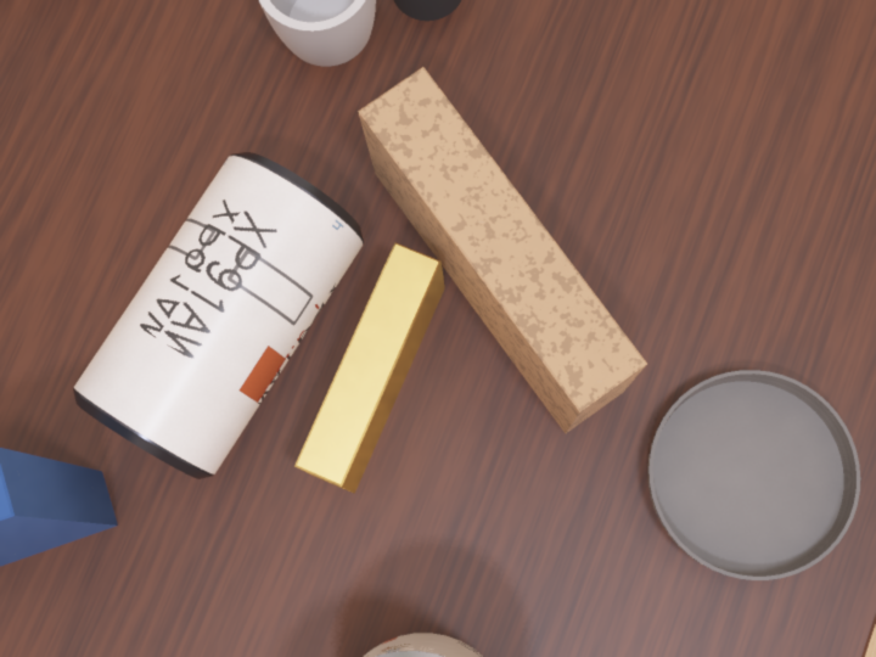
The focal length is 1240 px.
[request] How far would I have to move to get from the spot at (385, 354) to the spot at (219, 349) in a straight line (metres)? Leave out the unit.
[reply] 0.06
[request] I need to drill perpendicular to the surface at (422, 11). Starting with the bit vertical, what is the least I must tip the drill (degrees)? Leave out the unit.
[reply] 87
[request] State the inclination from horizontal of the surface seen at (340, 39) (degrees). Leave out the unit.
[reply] 87
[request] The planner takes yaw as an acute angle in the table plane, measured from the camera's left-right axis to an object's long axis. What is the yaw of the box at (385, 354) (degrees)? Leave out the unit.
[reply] 67
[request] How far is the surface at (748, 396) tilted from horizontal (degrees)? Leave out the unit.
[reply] 0
